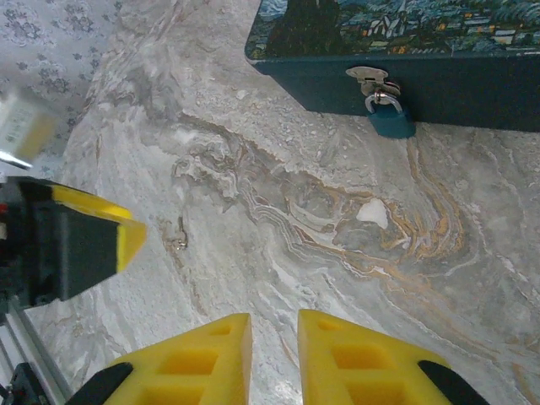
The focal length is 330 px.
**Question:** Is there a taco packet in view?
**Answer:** no

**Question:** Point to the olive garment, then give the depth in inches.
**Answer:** I'd need a view that shows the olive garment, and this one doesn't.

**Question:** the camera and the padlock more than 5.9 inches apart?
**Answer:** yes

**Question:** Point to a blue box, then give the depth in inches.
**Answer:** <472, 89>, 6.1 inches

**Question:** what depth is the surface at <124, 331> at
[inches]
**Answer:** 13.3 inches

